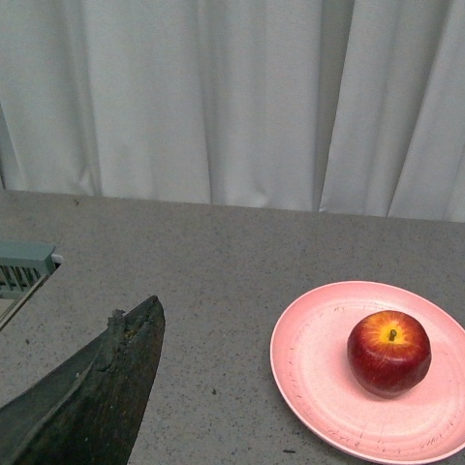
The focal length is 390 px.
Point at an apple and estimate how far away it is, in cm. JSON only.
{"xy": [387, 348], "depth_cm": 35.8}
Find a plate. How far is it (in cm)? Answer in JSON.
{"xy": [419, 426], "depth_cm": 36.4}
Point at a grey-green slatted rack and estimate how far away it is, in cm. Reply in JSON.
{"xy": [11, 268], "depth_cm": 57.6}
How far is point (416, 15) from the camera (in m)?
0.541
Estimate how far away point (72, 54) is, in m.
0.610
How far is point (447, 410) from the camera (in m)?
0.377
